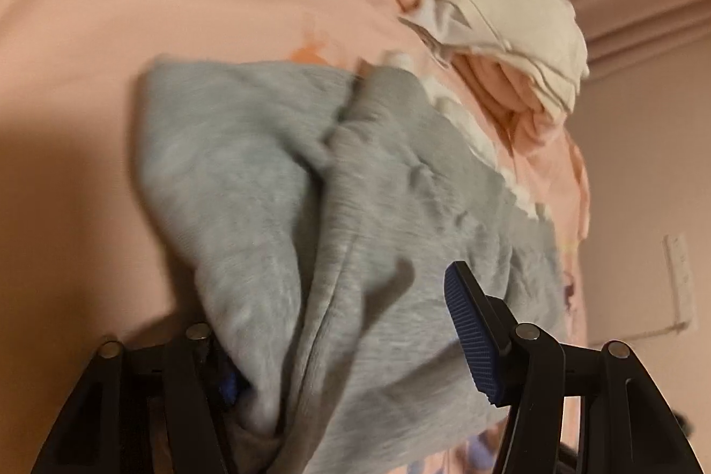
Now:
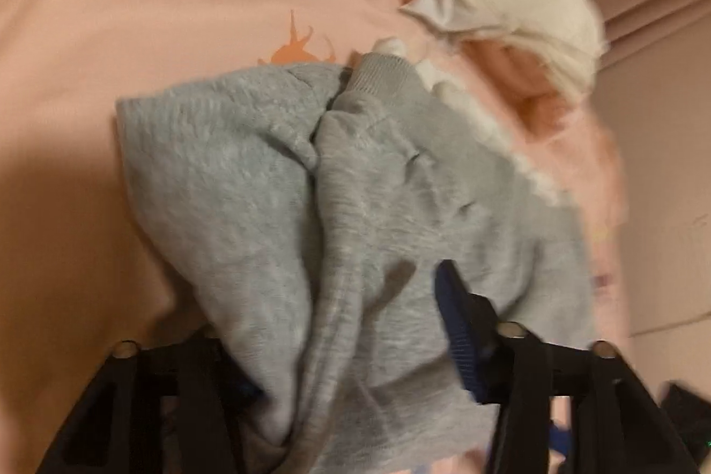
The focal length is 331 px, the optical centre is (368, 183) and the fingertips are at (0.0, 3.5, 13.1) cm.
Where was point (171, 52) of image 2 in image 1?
[194, 44]
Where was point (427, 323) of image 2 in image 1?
[426, 326]
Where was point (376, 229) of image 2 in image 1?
[390, 231]
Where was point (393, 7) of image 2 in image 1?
[395, 15]
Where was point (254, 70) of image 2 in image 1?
[274, 66]
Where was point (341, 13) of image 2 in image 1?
[353, 20]
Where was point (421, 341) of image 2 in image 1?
[421, 342]
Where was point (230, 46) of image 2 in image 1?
[250, 44]
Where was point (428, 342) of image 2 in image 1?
[427, 343]
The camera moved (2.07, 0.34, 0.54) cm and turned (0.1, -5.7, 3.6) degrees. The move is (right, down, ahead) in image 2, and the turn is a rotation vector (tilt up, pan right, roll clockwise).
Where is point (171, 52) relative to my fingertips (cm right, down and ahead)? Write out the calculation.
Same point in image 1: (194, 44)
Lens distortion: too large to triangulate
Estimated depth ~ 11.6 cm
Right of the camera ~ -8.4 cm
Down from the camera ~ -5.6 cm
Offset = (right, down, depth) - fingertips = (-8.4, -5.6, 11.6) - (0.0, 3.5, 13.1) = (-8.4, -9.1, -1.5) cm
Is that point where the fingertips would close? no
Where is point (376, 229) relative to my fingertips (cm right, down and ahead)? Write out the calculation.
Same point in image 1: (390, 231)
Lens distortion: small
Corrected for the turn = (390, 231) rotated by (-0.1, 5.7, -3.6) degrees = (426, 230)
Shift in x = 426 - 376 = 50 px
Pixels from centre = 426 - 368 = 58 px
Depth = (focal length * move right - pixels from centre * move ahead) / shift = (331 * 2.07 - 58 * 0.54) / 50 = (685.17 - 31.32) / 50 = 653.85 / 50 = 13.1 cm
Right of the camera = (x - centre x) * depth / focal length = (376 - 368) * 13.1 / 331 = 0.3 cm
Down from the camera = (y - centre y) * depth / focal length = (229 - 183) * 13.1 / 331 = 1.8 cm
Offset = (right, down, depth) - fingertips = (0.3, 1.8, 13.1) - (0.0, 3.5, 13.1) = (0.3, -1.7, 0.0) cm
Is that point where the fingertips would close? maybe
